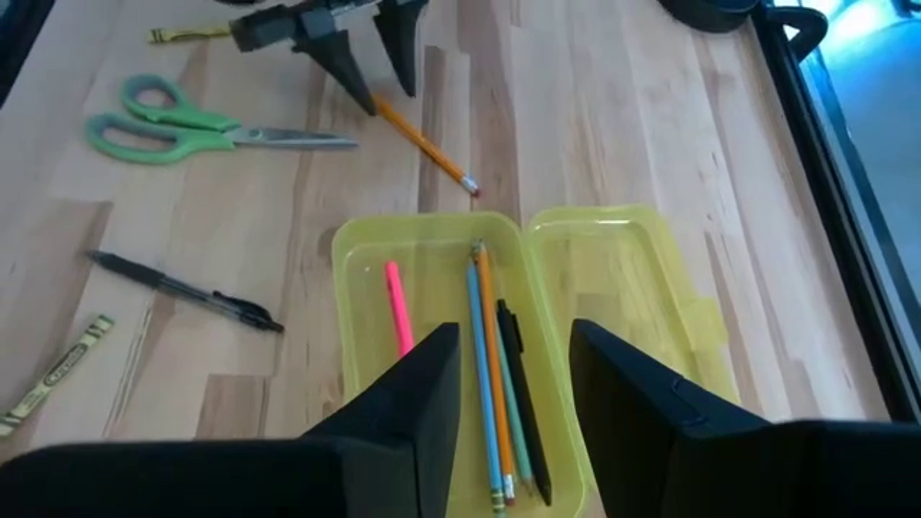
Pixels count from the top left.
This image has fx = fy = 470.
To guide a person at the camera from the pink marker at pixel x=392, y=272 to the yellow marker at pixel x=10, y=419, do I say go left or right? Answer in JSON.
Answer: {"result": "left"}
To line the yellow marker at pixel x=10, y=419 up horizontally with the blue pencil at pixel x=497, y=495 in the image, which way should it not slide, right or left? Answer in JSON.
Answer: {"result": "left"}
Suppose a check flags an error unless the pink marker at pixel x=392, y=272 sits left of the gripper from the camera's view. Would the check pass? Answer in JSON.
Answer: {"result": "yes"}
